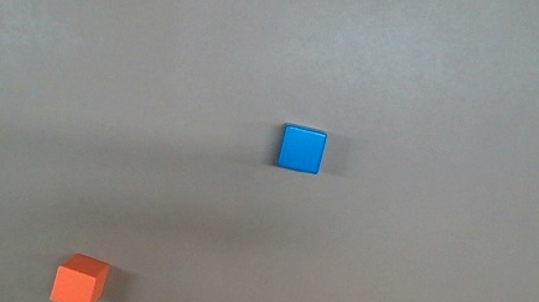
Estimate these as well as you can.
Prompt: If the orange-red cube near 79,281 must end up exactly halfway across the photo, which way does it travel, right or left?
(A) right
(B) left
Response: (A) right

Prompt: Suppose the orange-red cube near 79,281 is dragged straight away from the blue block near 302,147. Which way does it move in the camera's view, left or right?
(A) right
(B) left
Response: (B) left

